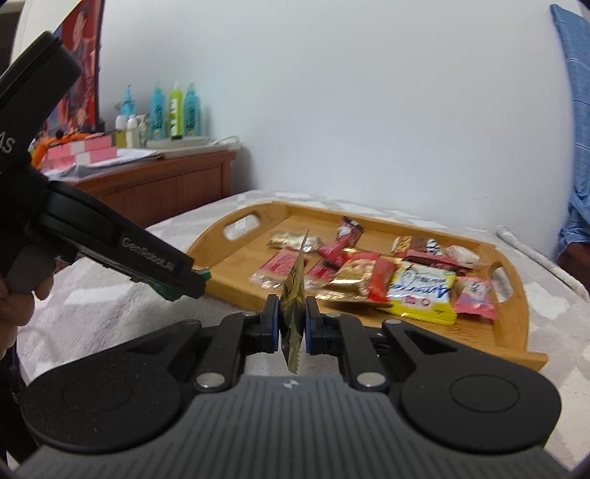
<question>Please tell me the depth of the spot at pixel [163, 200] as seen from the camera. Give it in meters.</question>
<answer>0.557 meters.</answer>
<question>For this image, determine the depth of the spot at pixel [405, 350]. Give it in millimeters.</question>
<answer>67 millimeters.</answer>
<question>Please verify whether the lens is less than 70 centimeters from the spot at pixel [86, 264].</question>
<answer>yes</answer>
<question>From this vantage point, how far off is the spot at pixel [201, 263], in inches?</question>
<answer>Depth: 11.4 inches.</answer>
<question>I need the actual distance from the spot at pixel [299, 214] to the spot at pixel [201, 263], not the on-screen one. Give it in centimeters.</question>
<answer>approx 21.6 centimeters</answer>
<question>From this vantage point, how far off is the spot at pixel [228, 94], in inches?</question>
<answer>Estimated at 30.5 inches.</answer>
